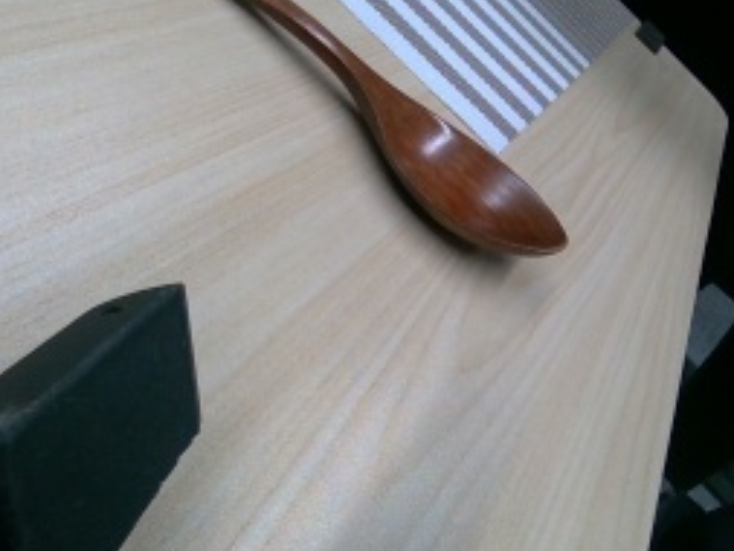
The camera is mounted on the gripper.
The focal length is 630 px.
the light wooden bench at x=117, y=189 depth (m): 0.14
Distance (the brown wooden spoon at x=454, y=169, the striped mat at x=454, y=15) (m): 0.12
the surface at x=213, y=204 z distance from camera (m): 0.15
